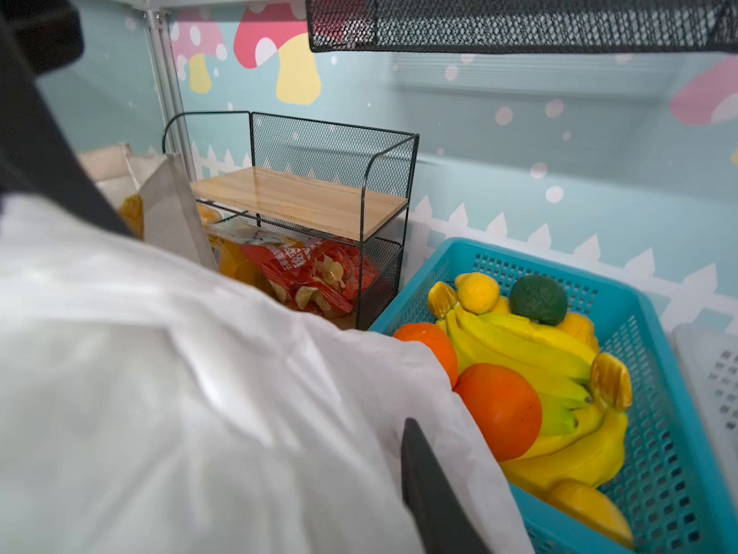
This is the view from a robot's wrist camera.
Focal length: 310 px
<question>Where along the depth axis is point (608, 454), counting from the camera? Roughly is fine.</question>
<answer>27 cm</answer>
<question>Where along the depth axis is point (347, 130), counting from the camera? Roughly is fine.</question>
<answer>53 cm</answer>
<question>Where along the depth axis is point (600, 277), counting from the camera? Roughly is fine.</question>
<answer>42 cm</answer>
